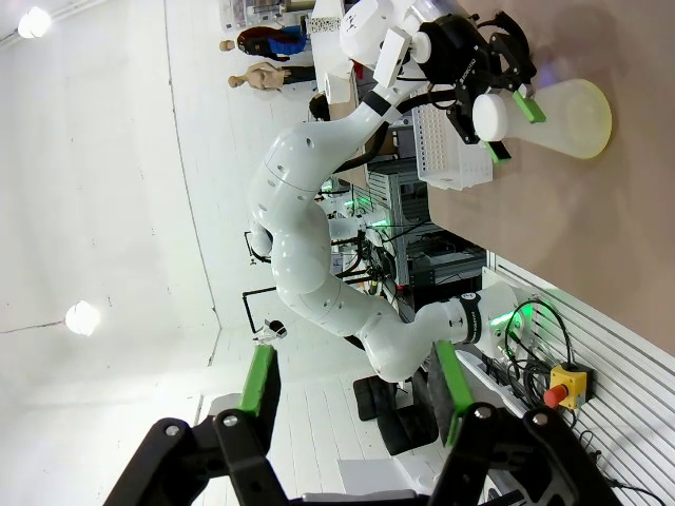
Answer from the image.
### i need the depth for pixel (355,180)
78.8in

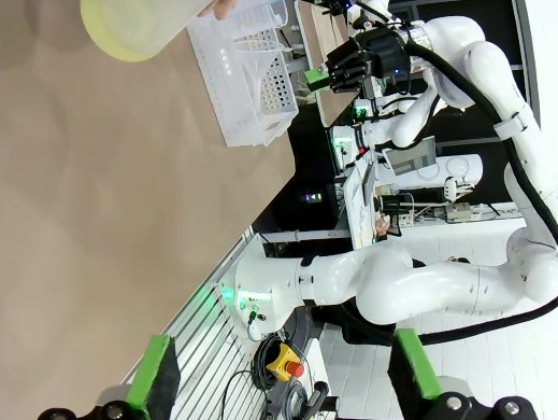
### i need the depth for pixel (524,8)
134.0in

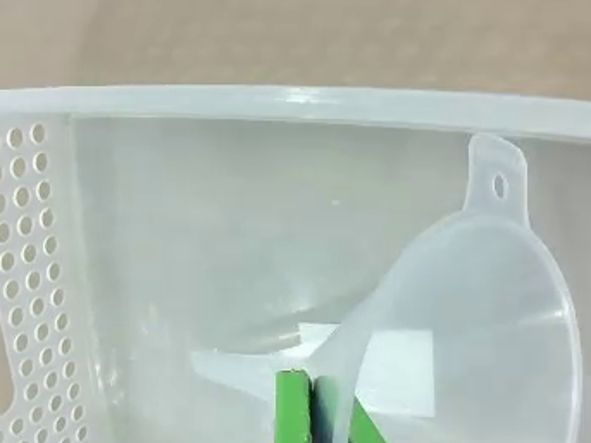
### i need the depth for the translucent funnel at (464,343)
8.1in

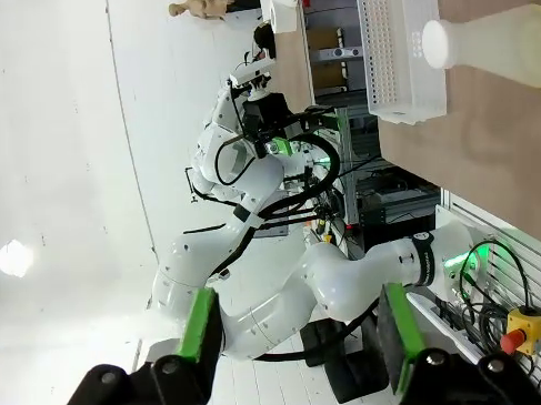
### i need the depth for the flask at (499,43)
13.6in

